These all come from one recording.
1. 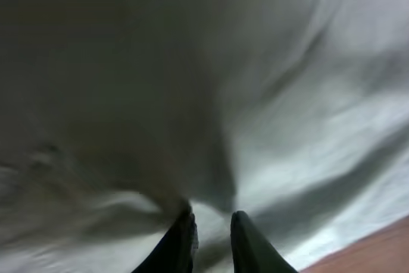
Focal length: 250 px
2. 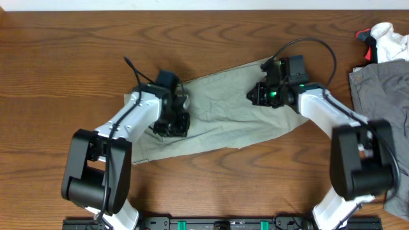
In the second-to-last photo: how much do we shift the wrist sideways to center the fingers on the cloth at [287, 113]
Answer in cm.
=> Right 3.3 centimetres
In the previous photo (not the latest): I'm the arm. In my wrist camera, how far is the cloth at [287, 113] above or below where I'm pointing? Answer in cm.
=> Up 3.4 centimetres
